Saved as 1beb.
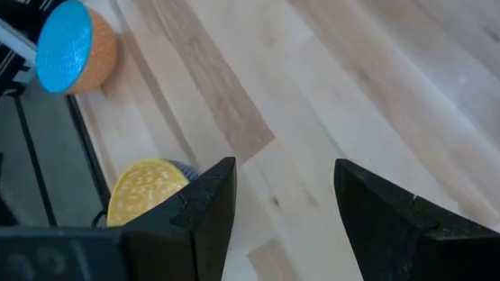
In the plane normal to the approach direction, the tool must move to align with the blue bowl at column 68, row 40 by 27cm left and 2cm up.
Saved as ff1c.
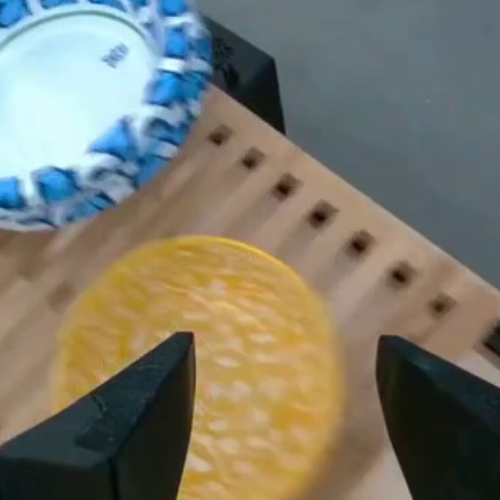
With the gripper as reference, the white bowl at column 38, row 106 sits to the left.
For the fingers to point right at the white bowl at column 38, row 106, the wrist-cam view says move up.
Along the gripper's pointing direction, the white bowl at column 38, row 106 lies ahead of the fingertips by 21cm.
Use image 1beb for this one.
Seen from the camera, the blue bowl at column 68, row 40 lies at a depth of 39cm.
